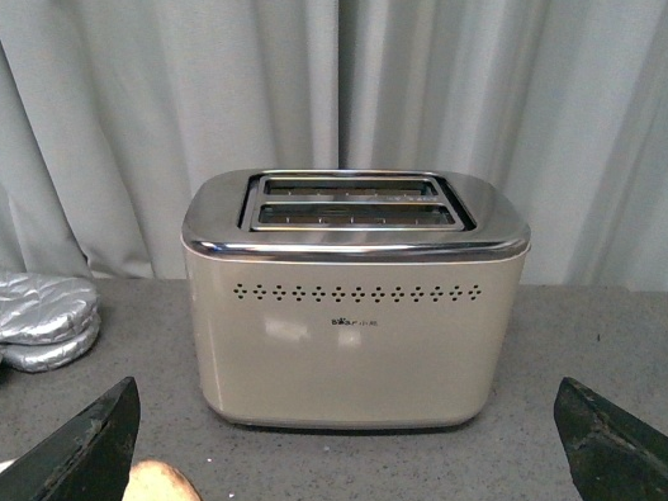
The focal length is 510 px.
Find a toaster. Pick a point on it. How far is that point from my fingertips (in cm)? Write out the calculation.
Where the fingertips would meet: at (335, 390), depth ~ 10.0 cm
Toaster: at (353, 291), depth ~ 34.1 cm
Ahead = object depth - fingertip depth = 34.1 - 10.0 = 24.1 cm
Right of the fingertips ~ 3.1 cm
Down from the fingertips ~ -1.3 cm
Straight-line distance = sqrt(ahead**2 + right**2 + down**2) = sqrt(24.1**2 + 3.1**2 + (-1.3)**2) = 24.3 cm
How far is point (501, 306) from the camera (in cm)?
35.5
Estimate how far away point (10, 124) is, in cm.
53.2
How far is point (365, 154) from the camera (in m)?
0.576
